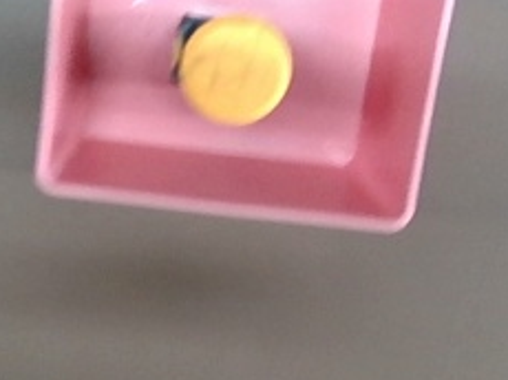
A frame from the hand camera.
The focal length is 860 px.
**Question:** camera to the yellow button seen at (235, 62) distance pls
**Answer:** I'd estimate 0.301 metres.

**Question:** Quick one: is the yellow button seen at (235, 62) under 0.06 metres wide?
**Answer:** Yep.

